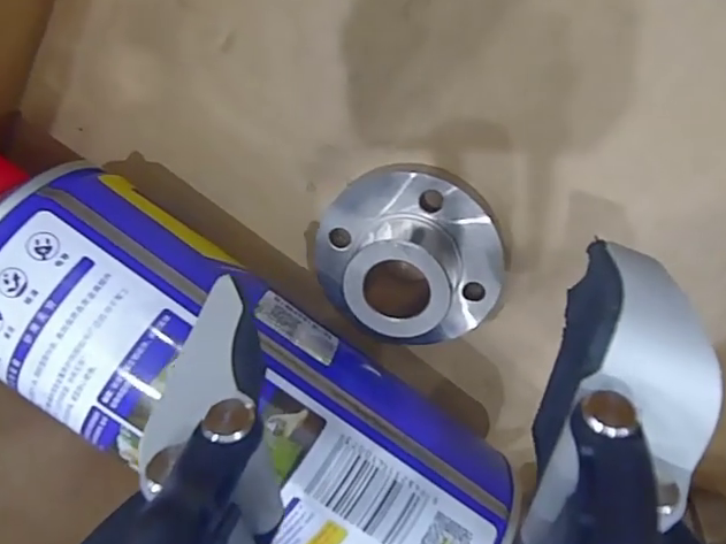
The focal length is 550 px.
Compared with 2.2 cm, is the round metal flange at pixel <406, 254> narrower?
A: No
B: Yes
A
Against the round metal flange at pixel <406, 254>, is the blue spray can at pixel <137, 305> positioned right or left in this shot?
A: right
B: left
B
